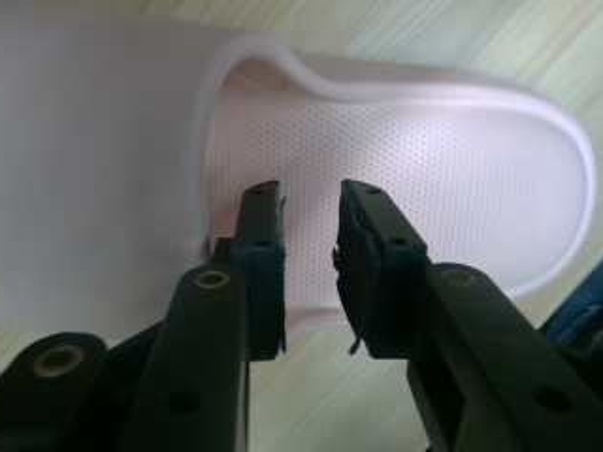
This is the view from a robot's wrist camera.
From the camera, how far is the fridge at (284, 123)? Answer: not in frame
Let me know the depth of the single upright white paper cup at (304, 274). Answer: can't see any single upright white paper cup
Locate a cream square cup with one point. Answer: cream square cup not found
